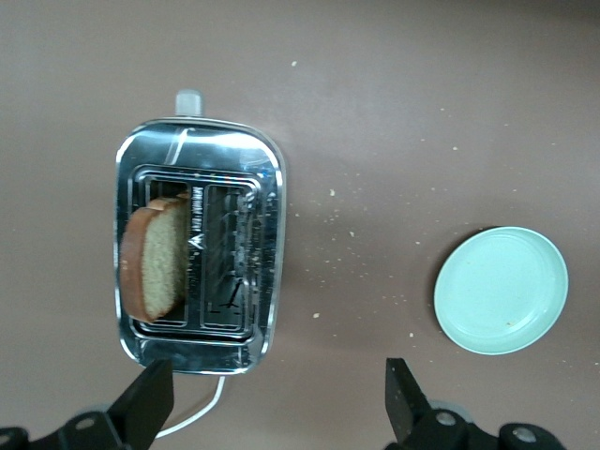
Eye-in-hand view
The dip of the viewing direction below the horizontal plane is 79°.
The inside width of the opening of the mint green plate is 7.2 inches.
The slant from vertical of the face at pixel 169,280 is 11°.
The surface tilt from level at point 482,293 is 0°.
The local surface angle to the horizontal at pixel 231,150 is 2°.
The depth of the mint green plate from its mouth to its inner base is 0.6 inches.
